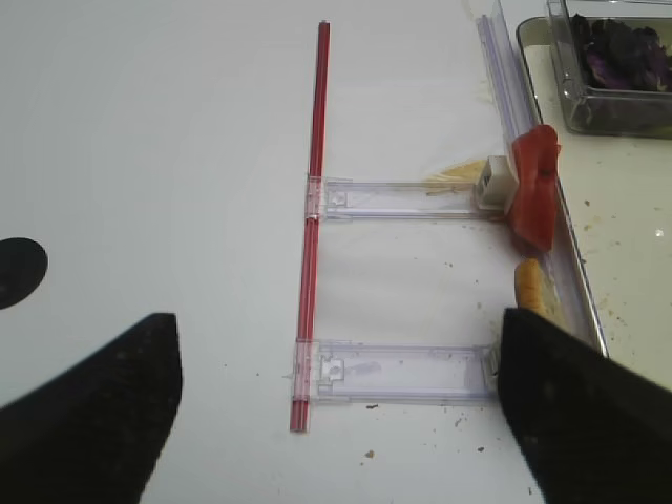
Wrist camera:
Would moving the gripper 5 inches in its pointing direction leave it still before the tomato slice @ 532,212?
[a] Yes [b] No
a
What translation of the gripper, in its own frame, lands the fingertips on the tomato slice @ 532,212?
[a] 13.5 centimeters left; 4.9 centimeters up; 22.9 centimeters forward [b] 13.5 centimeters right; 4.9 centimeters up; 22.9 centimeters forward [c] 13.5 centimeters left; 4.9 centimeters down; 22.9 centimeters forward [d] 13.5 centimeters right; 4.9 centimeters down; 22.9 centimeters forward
d
